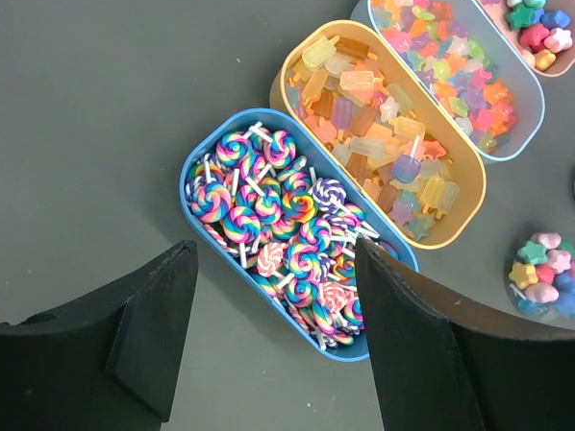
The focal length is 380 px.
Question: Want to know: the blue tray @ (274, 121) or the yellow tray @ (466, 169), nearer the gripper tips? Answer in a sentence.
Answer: I'd say the blue tray.

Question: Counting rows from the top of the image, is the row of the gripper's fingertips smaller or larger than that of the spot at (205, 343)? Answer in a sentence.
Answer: The row number is smaller for the gripper's fingertips.

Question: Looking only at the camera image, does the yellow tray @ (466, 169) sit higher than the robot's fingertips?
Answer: Yes.

